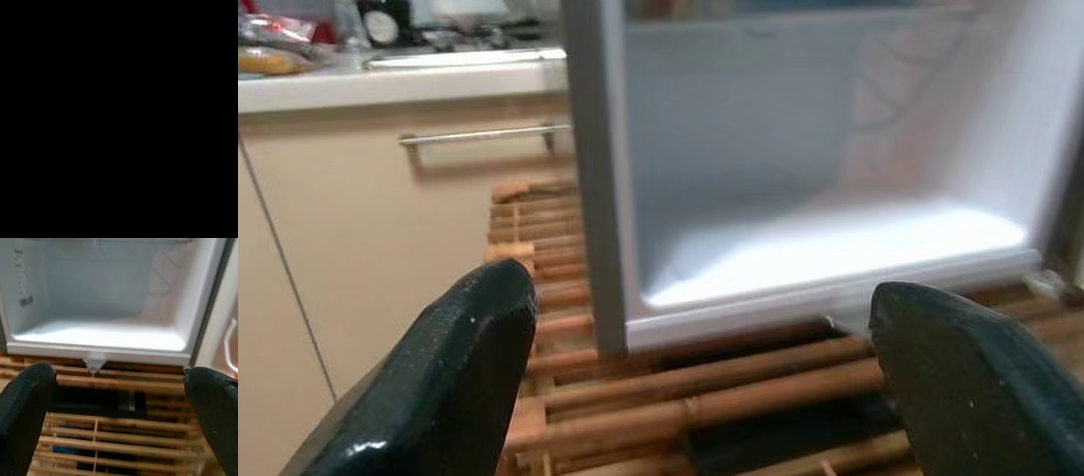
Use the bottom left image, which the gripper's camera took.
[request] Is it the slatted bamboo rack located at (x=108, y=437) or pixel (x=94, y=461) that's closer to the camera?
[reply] The slatted bamboo rack located at (x=108, y=437).
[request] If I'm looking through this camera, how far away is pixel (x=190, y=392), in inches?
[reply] About 3.9 inches.
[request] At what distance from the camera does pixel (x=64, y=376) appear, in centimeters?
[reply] About 36.0 centimeters.
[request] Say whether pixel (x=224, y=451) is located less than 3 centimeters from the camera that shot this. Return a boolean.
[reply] False
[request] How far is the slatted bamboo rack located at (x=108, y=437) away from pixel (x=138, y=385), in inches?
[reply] About 7.5 inches.
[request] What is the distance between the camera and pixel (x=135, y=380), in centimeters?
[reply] About 37.2 centimeters.
